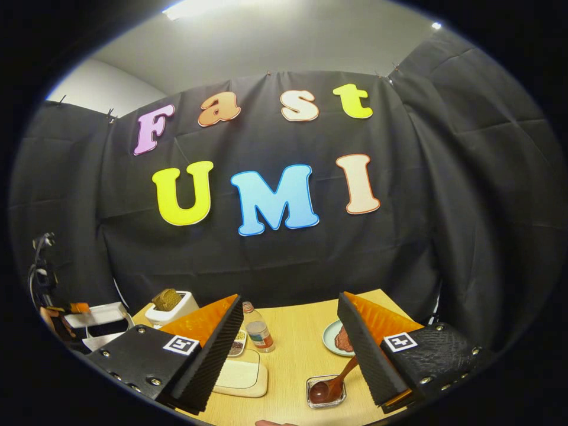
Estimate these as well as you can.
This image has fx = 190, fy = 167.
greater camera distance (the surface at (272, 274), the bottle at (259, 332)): surface at (272, 274)
